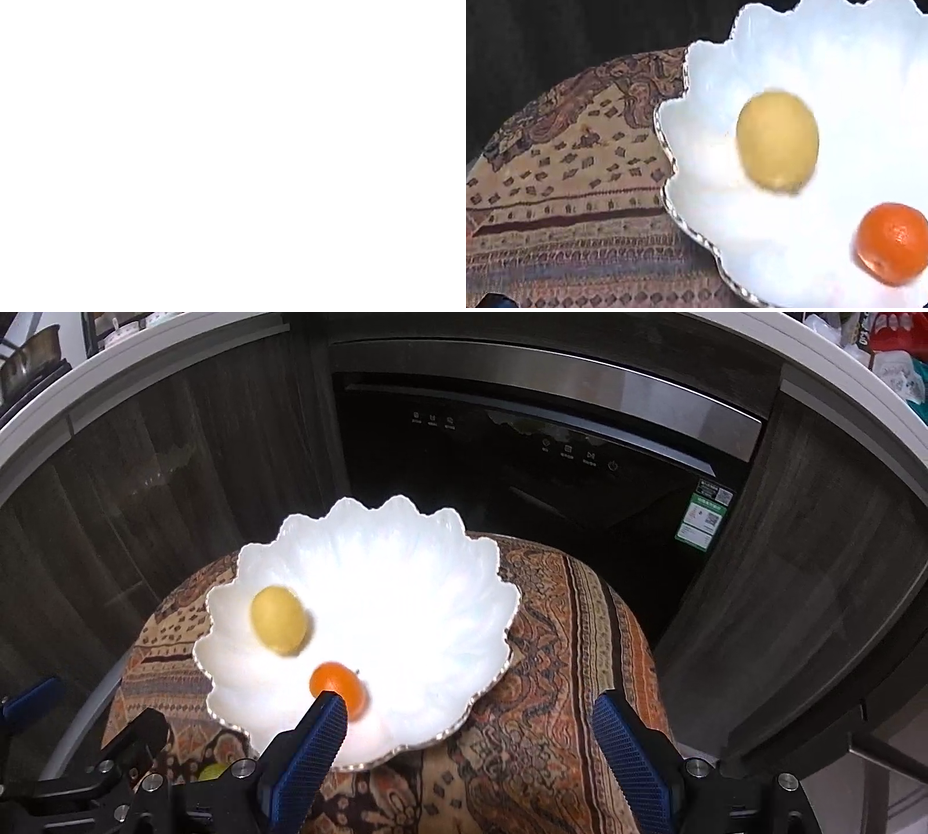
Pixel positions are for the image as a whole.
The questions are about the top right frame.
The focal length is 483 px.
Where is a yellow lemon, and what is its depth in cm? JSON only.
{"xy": [776, 141], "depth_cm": 29.1}
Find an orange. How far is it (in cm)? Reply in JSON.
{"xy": [893, 243], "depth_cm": 25.1}
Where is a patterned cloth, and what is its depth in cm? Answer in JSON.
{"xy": [585, 223], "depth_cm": 32.1}
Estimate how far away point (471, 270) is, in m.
0.300
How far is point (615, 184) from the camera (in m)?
0.340
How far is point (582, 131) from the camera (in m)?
0.381
